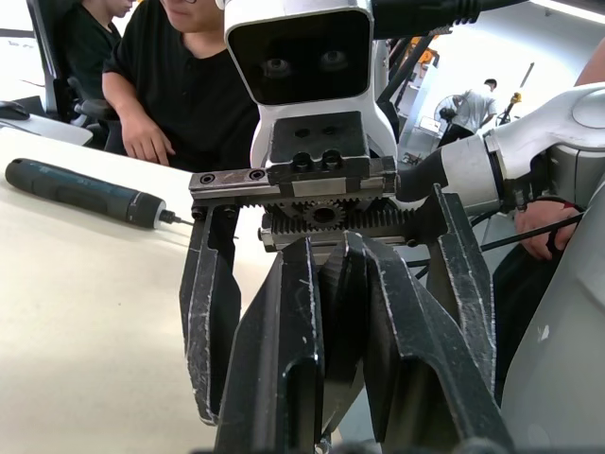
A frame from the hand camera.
At what distance from the camera does the surface at (138, 367) appear in cm? 27.0
what depth is the surface at (385, 271) at
In cm, please. 7.2
Can you tell if the surface at (178, 232) is closer to the camera than the surface at (340, 117)? True or false? false
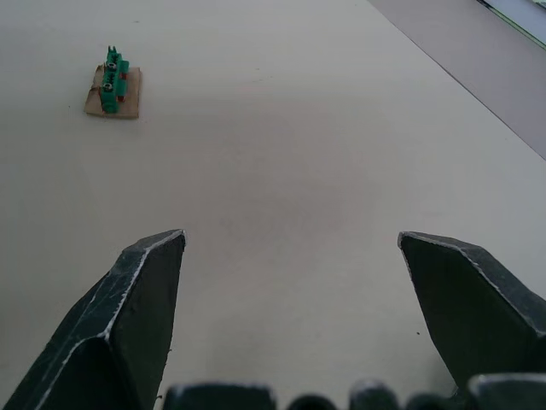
At what distance from the camera does the surface at (419, 66) appear in cm? 33.4
what depth is the surface at (317, 331) at
In cm, please. 14.1
Can you tell if the surface at (473, 114) is closer to the camera than the surface at (301, 219)? True or false? false
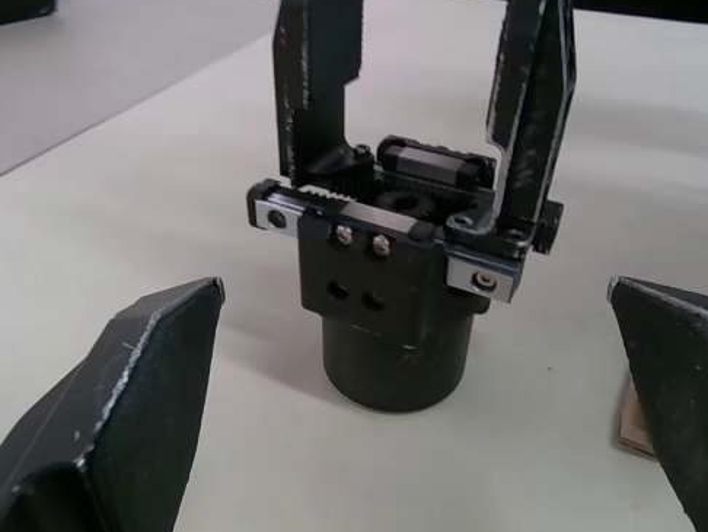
At what distance from the camera does the surface at (568, 456) appear in cm? 16.2
what depth is the surface at (549, 365) at
In cm, please. 19.1
Can you tell if the surface at (181, 432) is closer to the camera than the surface at (327, 391)? True or false? true
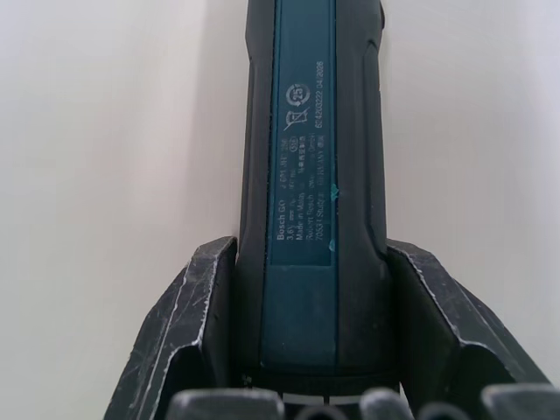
At what distance from the camera does the surface at (442, 306) appear in cm? 6.2
what depth is the surface at (185, 233) at
In cm, please. 10.5
